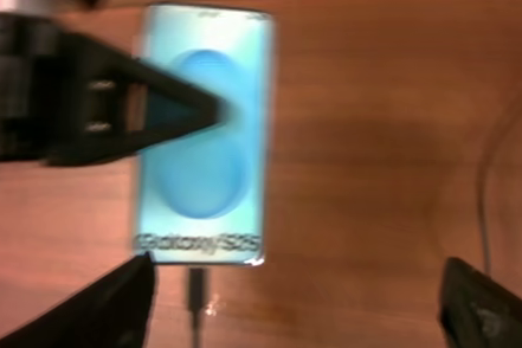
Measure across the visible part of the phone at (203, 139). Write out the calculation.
Actual span ≈ 13.9 cm
Edges: (197, 262), (210, 6)
Apparent span = √((210 − 197)² + (262 − 6)²) = 256 px
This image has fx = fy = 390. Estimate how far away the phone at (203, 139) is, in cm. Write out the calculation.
Distance = focal length × actual span / apparent span = 390 × 13.9 / 256 = 21.2 cm
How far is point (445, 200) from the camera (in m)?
0.37
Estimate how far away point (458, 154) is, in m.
0.39
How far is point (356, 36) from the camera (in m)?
0.47
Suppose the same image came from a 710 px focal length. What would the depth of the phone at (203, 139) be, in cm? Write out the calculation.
Distance = focal length × actual span / apparent span = 710 × 13.9 / 256 = 38.6 cm
